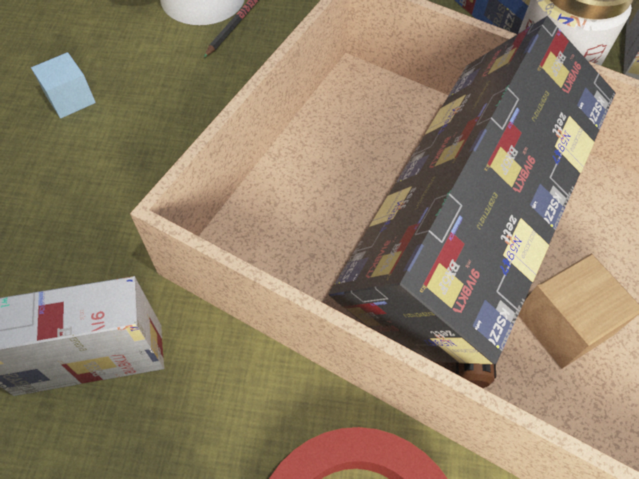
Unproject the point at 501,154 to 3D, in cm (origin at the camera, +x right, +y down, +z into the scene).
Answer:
(9.9, -4.7, 32.5)

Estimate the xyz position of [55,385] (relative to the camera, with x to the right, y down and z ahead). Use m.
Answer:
(-0.160, 0.089, 0.360)

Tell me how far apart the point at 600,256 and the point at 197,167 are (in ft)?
0.925

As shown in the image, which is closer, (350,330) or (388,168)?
(350,330)

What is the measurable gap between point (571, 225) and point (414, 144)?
0.130 meters

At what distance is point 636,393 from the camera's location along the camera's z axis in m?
0.366

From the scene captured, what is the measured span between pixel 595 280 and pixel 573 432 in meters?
0.091

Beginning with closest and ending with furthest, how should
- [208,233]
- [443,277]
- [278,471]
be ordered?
[443,277]
[278,471]
[208,233]

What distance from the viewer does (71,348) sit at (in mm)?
319

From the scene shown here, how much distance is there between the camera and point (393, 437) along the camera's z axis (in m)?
0.330

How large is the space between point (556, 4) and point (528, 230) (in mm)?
188

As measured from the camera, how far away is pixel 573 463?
11.27 inches

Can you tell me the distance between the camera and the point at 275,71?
1.342 ft

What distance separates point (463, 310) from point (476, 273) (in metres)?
0.021

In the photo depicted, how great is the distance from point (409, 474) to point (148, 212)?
205 mm

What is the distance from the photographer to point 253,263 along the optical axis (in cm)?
40.8

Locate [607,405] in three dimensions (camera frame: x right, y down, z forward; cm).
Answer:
(17.6, 10.1, 36.2)

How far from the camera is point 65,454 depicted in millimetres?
345

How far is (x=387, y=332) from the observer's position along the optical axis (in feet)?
1.128

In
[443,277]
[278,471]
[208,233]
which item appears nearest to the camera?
[443,277]

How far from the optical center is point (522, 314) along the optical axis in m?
0.384

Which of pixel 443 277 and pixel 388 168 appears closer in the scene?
pixel 443 277
